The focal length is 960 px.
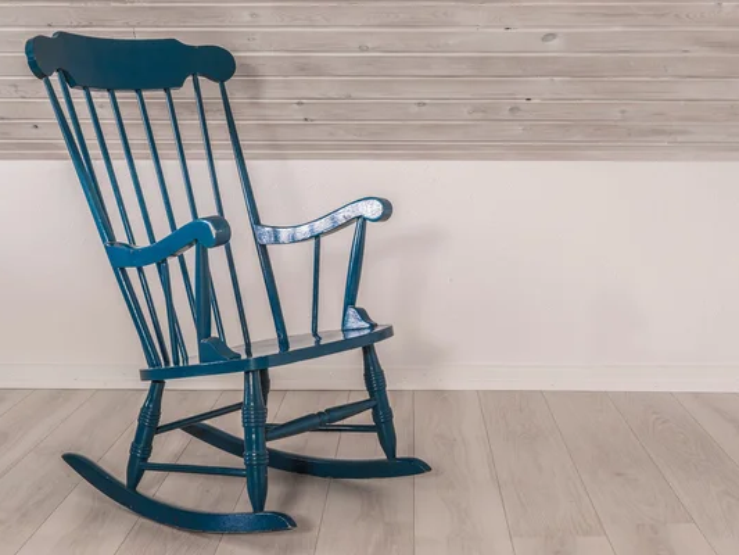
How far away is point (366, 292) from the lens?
2.79 m

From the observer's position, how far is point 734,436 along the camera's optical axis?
2412mm

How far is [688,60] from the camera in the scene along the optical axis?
7.55 feet

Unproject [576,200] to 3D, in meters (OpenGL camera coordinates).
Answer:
(0.59, 0.22, -2.73)

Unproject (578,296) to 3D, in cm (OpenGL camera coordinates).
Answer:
(61, -5, -279)

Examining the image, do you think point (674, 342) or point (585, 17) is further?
point (674, 342)

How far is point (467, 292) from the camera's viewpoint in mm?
2795

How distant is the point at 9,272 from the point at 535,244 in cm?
156

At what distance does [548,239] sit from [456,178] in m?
0.32

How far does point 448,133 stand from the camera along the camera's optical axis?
257 centimetres

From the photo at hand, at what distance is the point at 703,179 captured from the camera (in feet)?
8.91

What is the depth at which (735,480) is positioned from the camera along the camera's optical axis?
212 centimetres

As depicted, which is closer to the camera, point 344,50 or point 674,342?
point 344,50

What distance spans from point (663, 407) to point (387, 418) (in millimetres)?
941

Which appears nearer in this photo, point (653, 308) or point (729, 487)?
point (729, 487)

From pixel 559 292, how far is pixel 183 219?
1.10 m

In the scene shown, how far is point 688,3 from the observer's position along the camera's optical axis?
215 centimetres

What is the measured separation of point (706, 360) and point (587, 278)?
0.43 meters

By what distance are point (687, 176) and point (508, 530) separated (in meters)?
1.31

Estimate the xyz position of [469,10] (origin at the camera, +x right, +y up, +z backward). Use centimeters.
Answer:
(23, 61, -219)

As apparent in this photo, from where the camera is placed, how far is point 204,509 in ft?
6.61
